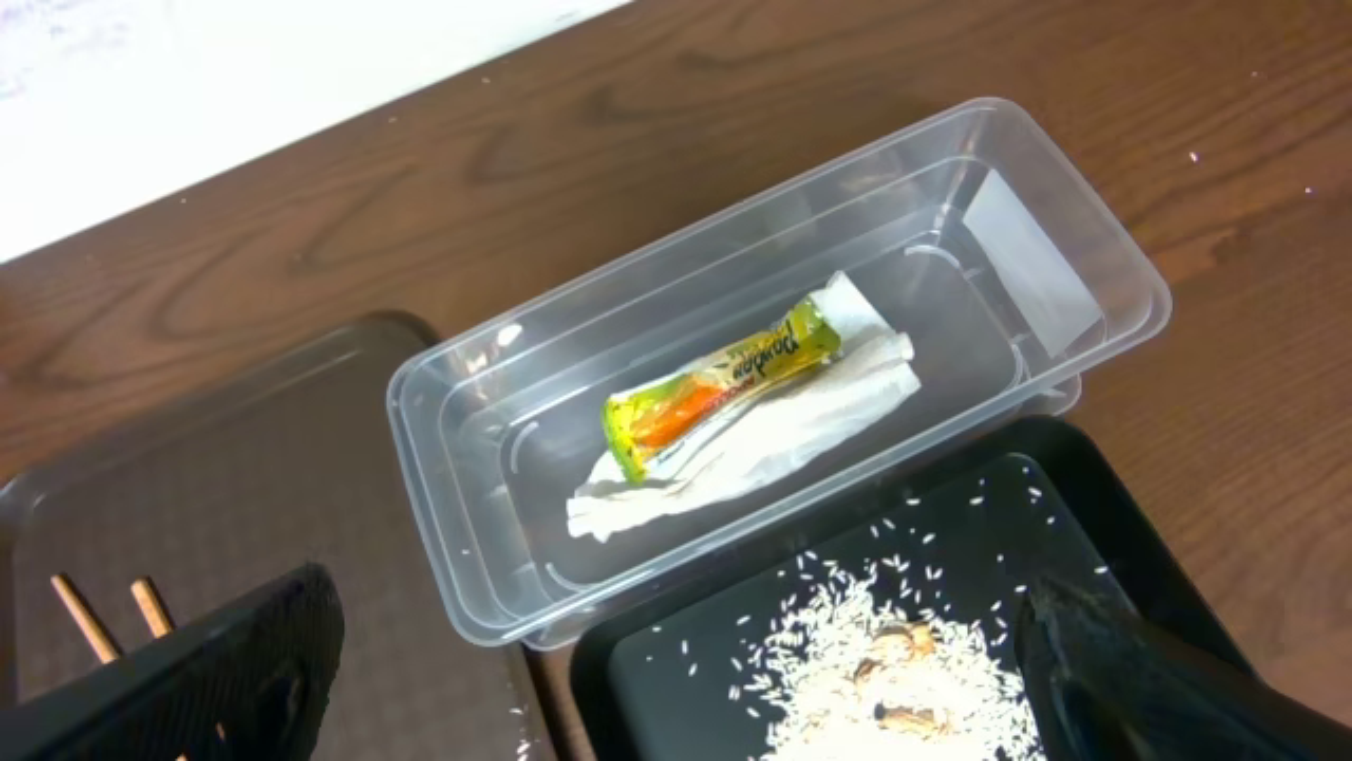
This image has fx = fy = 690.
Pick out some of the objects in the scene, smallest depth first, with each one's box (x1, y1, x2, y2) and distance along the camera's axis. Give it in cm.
- white paper sheet: [963, 169, 1103, 357]; 33.6 cm
- black tray: [570, 419, 1253, 761]; 34.5 cm
- yellow snack wrapper: [602, 273, 889, 484]; 35.3 cm
- white tissue: [566, 334, 921, 541]; 35.4 cm
- clear plastic container: [389, 99, 1170, 649]; 36.6 cm
- wooden chopstick: [51, 573, 120, 664]; 38.8 cm
- wooden chopstick: [131, 577, 173, 638]; 39.5 cm
- dark brown tray: [0, 317, 553, 761]; 41.2 cm
- white paper sheet: [0, 0, 627, 262]; 42.3 cm

